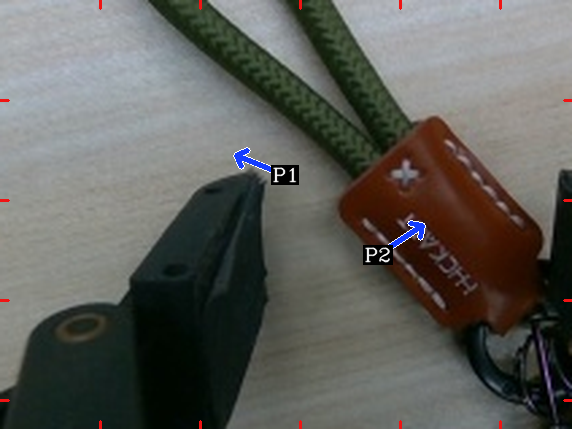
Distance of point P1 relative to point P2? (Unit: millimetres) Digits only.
36

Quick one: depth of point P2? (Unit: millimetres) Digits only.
98

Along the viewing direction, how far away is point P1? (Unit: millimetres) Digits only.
108

